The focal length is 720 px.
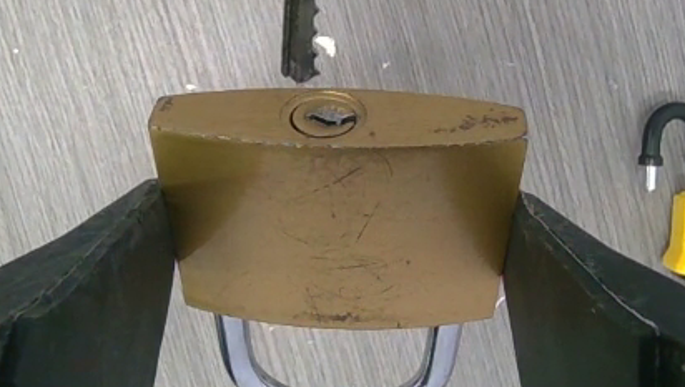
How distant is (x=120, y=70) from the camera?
1.037ft

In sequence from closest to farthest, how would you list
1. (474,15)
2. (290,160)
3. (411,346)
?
(290,160) → (474,15) → (411,346)

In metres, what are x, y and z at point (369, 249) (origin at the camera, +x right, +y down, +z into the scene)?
(0.005, 0.010, 0.137)

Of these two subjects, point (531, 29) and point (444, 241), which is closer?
point (444, 241)

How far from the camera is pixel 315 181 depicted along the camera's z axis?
0.416 feet

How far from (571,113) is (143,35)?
0.195m

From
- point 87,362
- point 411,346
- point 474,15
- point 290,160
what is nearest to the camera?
point 87,362

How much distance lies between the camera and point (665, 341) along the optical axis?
0.074 m

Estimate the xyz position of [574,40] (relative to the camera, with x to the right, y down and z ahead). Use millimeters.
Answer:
(104, -69, 317)

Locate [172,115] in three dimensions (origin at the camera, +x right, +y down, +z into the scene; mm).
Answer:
(-31, -14, 129)

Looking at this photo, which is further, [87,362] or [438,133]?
[438,133]

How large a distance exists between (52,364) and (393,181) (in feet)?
0.204

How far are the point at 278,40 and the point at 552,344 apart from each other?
0.754 feet

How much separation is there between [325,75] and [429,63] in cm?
4.7

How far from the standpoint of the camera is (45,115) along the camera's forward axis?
1.049ft

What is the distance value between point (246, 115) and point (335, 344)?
232mm

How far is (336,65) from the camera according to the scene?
0.317 metres

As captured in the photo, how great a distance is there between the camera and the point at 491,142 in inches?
4.84

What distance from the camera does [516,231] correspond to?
0.440 feet

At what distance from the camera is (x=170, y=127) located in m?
0.126

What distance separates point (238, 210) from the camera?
5.29 inches

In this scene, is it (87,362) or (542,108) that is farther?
(542,108)

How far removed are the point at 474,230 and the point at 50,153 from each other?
0.245m
